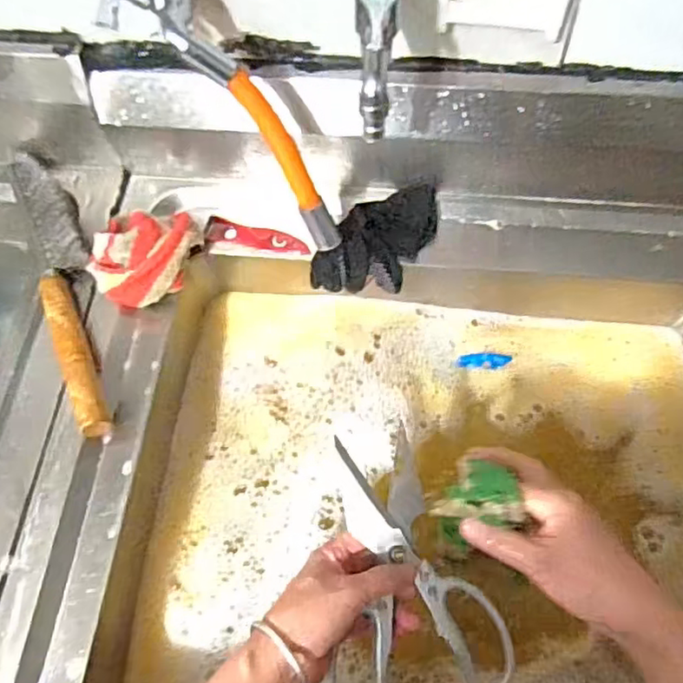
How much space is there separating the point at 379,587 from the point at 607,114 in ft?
1.404

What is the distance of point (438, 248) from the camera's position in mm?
613

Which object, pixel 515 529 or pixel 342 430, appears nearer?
pixel 515 529

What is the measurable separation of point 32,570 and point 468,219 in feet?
1.594

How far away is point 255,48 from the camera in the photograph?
1.839ft

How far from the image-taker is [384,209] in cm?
61.9

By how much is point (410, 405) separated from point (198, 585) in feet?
0.861

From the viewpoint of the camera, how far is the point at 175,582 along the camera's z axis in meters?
0.565

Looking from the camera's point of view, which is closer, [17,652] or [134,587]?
[17,652]

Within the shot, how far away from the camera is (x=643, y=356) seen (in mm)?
640

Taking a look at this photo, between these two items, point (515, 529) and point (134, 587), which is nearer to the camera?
point (515, 529)

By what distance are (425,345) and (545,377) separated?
131mm

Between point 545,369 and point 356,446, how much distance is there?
21.9 cm

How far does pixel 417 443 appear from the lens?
610mm

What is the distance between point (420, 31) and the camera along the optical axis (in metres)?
0.530

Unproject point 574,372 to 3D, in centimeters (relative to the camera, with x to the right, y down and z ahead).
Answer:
(24.7, 3.3, 64.0)

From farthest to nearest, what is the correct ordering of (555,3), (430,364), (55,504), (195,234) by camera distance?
(430,364)
(195,234)
(55,504)
(555,3)

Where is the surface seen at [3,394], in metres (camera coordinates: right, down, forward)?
(-0.301, 0.048, 0.577)

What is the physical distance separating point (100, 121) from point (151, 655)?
49.1 centimetres

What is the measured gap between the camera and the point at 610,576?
0.382m

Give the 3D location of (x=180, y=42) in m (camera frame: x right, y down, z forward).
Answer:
(-0.116, -0.219, 0.479)

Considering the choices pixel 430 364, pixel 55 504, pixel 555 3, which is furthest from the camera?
pixel 430 364

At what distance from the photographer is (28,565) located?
0.495m
